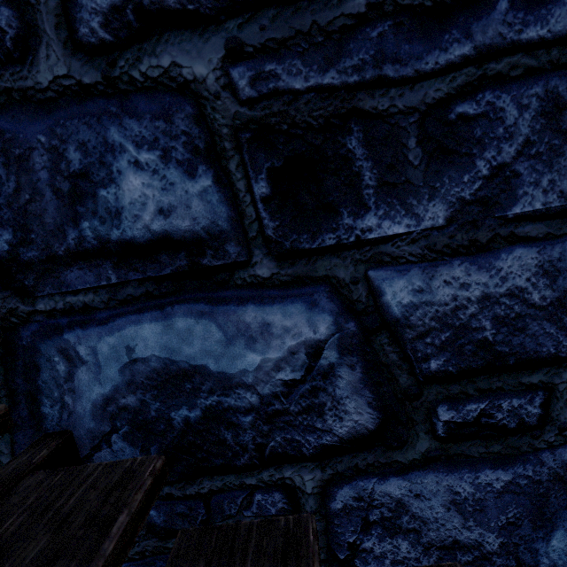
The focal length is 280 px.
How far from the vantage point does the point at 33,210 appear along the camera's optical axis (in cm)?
80

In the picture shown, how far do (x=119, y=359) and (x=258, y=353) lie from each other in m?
0.42

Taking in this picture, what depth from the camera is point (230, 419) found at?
0.88 m

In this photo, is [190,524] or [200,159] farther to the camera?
[190,524]

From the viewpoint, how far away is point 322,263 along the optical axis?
80 centimetres

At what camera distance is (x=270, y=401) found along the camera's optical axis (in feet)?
2.85

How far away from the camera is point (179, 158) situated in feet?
2.51

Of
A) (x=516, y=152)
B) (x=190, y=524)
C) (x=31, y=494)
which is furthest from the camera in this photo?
(x=190, y=524)

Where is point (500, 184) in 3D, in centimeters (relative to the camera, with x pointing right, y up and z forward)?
(57, 26, 75)

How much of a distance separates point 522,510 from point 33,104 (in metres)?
1.87

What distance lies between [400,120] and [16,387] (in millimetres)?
1368

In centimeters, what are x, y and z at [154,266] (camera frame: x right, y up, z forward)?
(-37, 5, 81)

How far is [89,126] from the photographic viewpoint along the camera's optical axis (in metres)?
0.76

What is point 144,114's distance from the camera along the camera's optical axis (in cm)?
75

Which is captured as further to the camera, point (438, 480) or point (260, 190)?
point (438, 480)

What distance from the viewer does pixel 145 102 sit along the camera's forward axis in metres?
0.75

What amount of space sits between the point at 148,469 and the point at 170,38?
104 cm

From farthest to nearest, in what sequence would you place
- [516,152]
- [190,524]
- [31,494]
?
[190,524] → [516,152] → [31,494]

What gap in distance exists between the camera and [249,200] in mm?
776

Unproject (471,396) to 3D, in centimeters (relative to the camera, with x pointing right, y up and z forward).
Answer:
(56, -34, 85)

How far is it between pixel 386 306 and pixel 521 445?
61 cm

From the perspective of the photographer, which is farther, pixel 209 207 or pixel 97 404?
pixel 97 404

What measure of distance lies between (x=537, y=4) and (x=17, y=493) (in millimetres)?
1658
